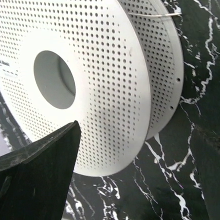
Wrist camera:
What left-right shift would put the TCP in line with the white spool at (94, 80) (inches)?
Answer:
left: 1.2
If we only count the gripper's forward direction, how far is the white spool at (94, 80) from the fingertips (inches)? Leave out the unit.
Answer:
1.4
